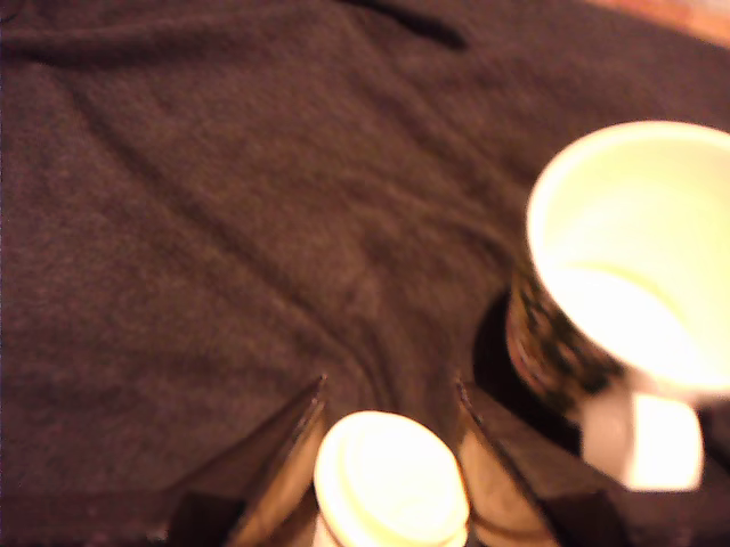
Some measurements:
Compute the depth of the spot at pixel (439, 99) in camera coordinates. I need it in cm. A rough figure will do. 27
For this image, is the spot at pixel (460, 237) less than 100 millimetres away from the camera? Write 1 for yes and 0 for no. 0
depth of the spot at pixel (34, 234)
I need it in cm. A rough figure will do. 23
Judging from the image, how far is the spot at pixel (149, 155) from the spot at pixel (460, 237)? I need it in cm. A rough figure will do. 15
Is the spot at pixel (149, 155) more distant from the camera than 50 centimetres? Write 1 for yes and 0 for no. 0
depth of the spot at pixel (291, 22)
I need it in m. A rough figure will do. 0.29
